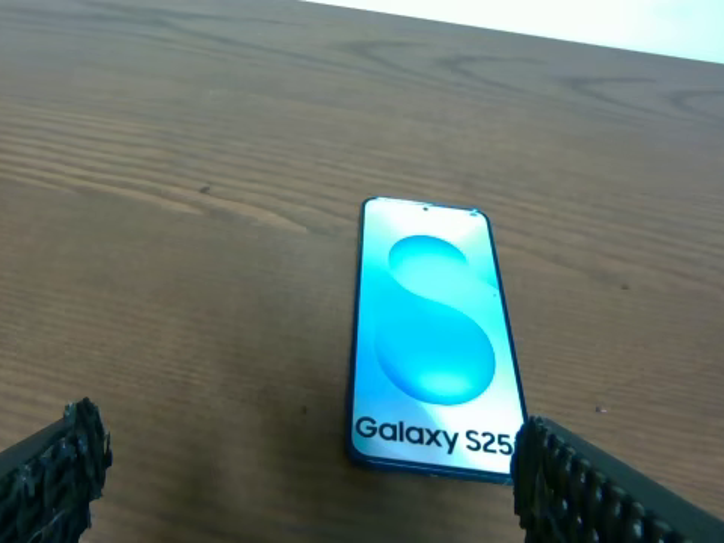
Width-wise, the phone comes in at seven centimetres.
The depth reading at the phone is twenty centimetres.
